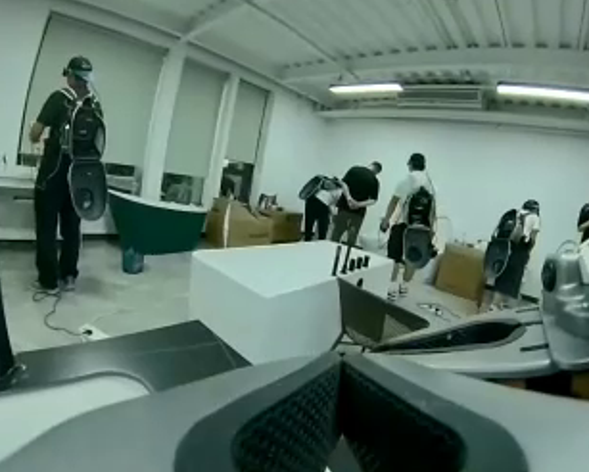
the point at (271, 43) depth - 3364 millimeters.
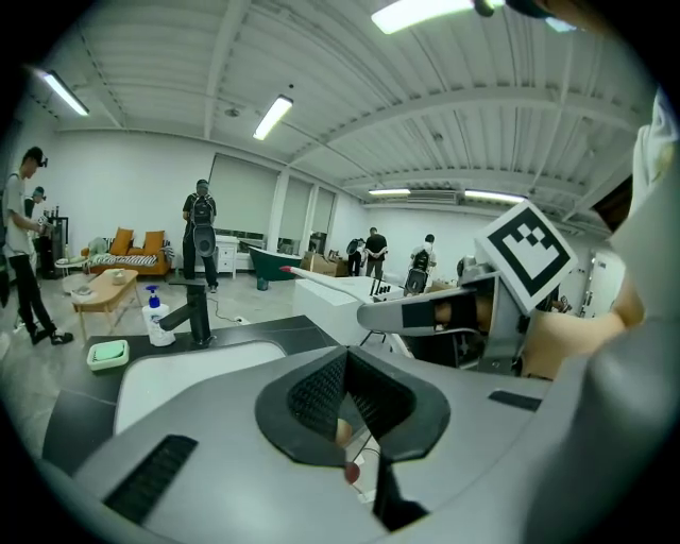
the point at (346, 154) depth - 2854 millimeters.
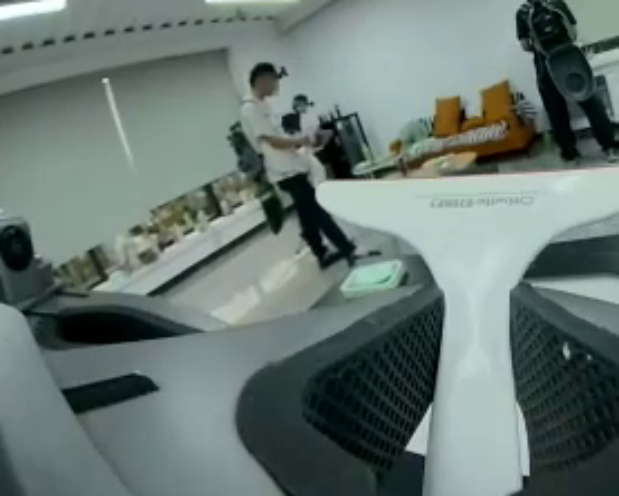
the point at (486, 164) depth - 3217 millimeters.
